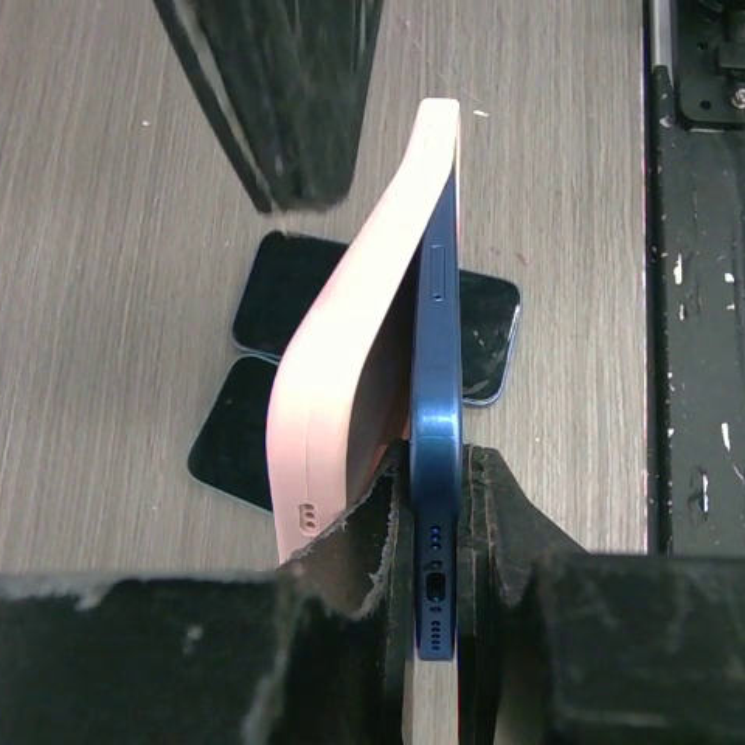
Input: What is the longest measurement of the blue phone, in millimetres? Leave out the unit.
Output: 88
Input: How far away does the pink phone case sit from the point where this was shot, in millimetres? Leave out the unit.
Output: 103
